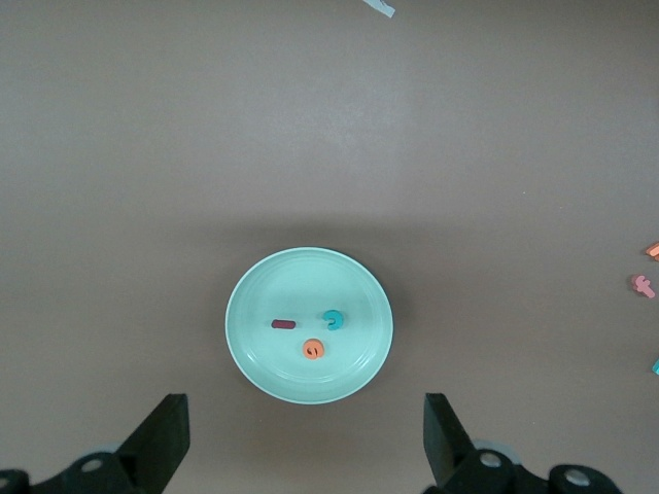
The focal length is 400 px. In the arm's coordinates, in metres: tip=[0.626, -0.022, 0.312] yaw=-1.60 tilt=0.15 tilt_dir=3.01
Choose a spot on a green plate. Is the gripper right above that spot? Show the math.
Green plate: at (309, 278)
Spot straight below the gripper: (327, 242)
Error right in the picture ≈ -0.023 m
Error up in the picture ≈ -0.043 m
Picture right, in the arm's axes = (cos(yaw), sin(yaw)) = (cos(-1.60), sin(-1.60)) = (-0.029, -1.000)
Picture up, in the arm's axes = (-sin(yaw), cos(yaw)) = (1.000, -0.029)
Move = error right * picture right + error up * picture up = -0.023 * (-0.029, -1.000) + (-0.043) * (1.000, -0.029) = (-0.042, 0.024) m
Goal = tip + move = (0.626, -0.022) + (-0.042, 0.024) = (0.584, 0.002) m
Distance to move = sqrt((-0.042)^2 + 0.024^2) = 0.048 m
Lined up (within 0.02 m)? 0.048 >= 0.02, so no
